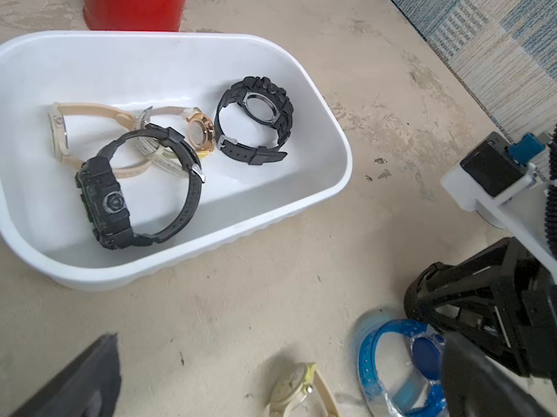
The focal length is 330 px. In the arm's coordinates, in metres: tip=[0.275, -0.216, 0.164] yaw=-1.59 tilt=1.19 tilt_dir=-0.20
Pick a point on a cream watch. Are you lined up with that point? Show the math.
Cream watch: pixel (303, 380)
Going straight down, the gripper lands at: (183, 399)
Offset right in the picture ≈ 0.066 m
Offset up in the picture ≈ 0.009 m
Picture right, in the arm's axes = (cos(yaw), sin(yaw)) = (cos(-1.59), sin(-1.59)) = (-0.019, -1.000)
Picture up, in the arm's axes = (-sin(yaw), cos(yaw)) = (1.000, -0.019)
Move = offset right × picture right + offset up × picture up = 0.066 × (-0.019, -1.000) + 0.009 × (1.000, -0.019) = (0.008, -0.066) m
New position = tip + move = (0.275, -0.216) + (0.008, -0.066) = (0.283, -0.282) m
Distance to move = √(0.008² + (-0.066)²) = 0.066 m
Lined up (within 0.02 m)? 0.066 ≥ 0.02, so no
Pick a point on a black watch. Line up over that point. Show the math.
Black watch: pixel (102, 196)
Going straight down, the gripper lands at: (183, 399)
Offset right in the picture ≈ -0.072 m
Offset up in the picture ≈ 0.083 m
Picture right, in the arm's axes = (cos(yaw), sin(yaw)) = (cos(-1.59), sin(-1.59)) = (-0.019, -1.000)
Picture up, in the arm's axes = (-sin(yaw), cos(yaw)) = (1.000, -0.019)
Move = offset right × picture right + offset up × picture up = -0.072 × (-0.019, -1.000) + 0.083 × (1.000, -0.019) = (0.084, 0.070) m
New position = tip + move = (0.275, -0.216) + (0.084, 0.070) = (0.359, -0.146) m
Distance to move = √(0.084² + 0.070²) = 0.109 m
Lined up to begin with (within 0.02 m)? 0.109 ≥ 0.02, so no
